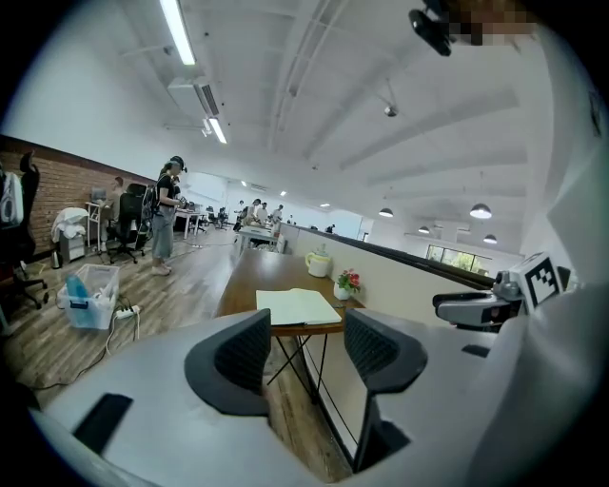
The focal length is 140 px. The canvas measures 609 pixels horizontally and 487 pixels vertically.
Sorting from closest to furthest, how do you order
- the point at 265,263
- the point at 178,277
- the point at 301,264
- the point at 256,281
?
the point at 256,281, the point at 265,263, the point at 301,264, the point at 178,277

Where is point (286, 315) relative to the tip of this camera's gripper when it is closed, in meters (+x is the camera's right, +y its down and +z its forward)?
(-0.072, 0.191, 0.315)

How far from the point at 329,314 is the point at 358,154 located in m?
4.65

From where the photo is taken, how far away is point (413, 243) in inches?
210.73

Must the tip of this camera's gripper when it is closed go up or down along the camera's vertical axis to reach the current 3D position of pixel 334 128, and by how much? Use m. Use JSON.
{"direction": "up", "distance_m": 2.797}

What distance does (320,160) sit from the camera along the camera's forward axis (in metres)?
4.65

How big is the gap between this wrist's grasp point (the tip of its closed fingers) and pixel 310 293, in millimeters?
530

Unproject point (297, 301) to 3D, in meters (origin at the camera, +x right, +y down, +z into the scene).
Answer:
(-0.036, 0.239, 0.518)

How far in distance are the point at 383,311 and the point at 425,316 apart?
175mm

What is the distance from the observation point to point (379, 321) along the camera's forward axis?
0.223 feet

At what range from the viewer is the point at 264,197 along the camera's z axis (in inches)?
206.30

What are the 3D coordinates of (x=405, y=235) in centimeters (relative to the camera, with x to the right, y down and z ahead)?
(419.4, -16.7, 535.3)

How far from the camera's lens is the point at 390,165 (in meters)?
3.74

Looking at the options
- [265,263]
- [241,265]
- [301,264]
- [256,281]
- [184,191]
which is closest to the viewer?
[256,281]

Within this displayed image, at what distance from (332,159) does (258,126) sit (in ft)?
8.39

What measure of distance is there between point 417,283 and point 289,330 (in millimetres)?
444

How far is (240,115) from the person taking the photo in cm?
279.8

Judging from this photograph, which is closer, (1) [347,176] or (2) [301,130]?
(2) [301,130]

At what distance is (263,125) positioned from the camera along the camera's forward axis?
319.9cm

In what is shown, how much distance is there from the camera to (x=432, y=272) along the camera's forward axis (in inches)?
14.50

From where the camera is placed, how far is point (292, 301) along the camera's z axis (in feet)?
1.71

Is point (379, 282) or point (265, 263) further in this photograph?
point (265, 263)

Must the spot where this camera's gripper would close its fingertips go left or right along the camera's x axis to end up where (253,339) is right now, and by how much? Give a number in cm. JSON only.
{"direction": "left", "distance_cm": 3.9}

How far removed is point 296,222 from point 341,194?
1994 millimetres

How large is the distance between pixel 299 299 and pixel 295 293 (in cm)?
4.6

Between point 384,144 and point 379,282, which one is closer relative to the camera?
point 379,282

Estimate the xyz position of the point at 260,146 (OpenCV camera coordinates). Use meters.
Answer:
(-1.599, -3.222, 4.286)
